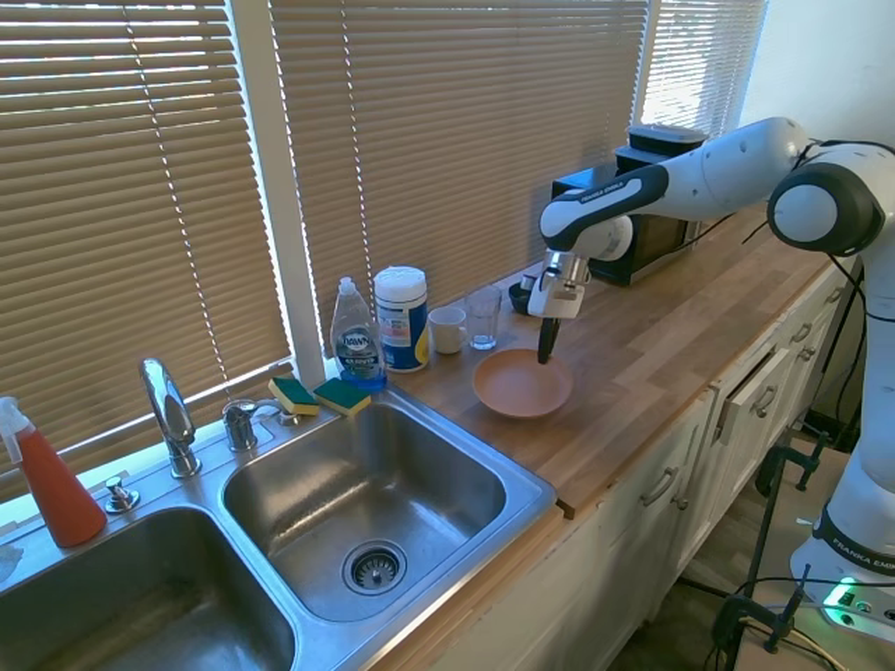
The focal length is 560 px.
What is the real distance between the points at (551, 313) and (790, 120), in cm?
49.4
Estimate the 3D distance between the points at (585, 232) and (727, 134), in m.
0.253
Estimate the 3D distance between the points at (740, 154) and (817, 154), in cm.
8.7
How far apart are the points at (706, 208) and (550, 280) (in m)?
0.307
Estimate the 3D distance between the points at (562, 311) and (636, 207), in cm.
31.3
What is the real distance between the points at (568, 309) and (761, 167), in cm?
47.9
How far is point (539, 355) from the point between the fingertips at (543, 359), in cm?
1.4
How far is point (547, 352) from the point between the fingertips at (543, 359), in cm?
2.3
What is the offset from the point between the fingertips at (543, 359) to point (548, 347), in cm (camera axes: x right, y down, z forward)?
0.8, -2.6, -1.9
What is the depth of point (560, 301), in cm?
110.6
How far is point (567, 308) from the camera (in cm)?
114.7
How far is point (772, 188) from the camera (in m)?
0.756
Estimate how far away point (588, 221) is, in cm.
92.0
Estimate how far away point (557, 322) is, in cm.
114.1
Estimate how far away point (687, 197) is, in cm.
82.0
